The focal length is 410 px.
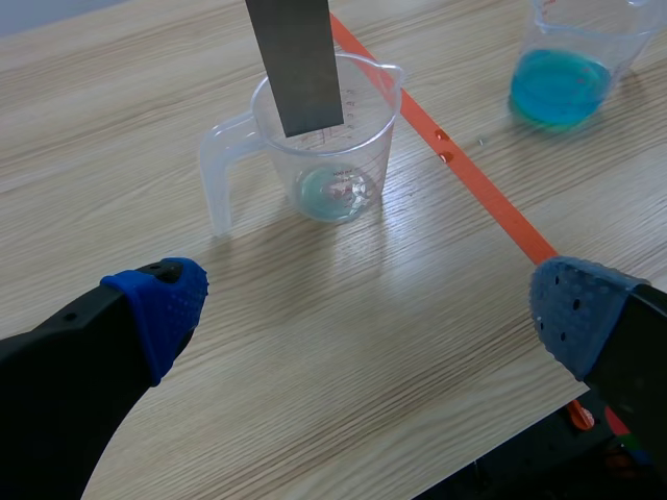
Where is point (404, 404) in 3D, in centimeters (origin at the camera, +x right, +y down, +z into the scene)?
(4.0, 8.7, 24.2)

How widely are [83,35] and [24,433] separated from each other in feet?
1.770

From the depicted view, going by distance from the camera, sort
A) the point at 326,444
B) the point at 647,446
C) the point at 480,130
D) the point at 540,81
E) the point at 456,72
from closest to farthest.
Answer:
the point at 647,446 → the point at 326,444 → the point at 540,81 → the point at 480,130 → the point at 456,72

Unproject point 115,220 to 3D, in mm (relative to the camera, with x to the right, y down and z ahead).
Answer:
(-175, -30, 322)

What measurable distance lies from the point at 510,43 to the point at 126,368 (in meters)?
0.459

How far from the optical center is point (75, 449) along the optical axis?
72 mm

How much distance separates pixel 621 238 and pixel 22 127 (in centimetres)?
52.0

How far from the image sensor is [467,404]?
0.786ft

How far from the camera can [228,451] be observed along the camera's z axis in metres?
0.234

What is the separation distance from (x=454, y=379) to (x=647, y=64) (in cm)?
36.5

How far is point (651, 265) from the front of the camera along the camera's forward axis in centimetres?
27.8

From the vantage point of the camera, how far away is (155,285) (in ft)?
0.297

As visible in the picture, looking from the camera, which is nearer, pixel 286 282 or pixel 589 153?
pixel 286 282

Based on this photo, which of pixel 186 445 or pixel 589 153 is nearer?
pixel 186 445

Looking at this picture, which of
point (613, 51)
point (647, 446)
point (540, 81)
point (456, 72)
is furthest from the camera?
point (456, 72)

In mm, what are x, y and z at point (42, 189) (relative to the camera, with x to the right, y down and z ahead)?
(-249, -58, 342)

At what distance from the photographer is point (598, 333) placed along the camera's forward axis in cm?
8.8

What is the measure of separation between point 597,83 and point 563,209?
0.328 feet

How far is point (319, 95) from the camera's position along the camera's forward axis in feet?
0.752

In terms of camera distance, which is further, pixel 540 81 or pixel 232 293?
pixel 540 81

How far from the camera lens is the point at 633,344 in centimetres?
8.1

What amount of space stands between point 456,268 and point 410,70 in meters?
0.220

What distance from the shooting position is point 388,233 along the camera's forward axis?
0.302m
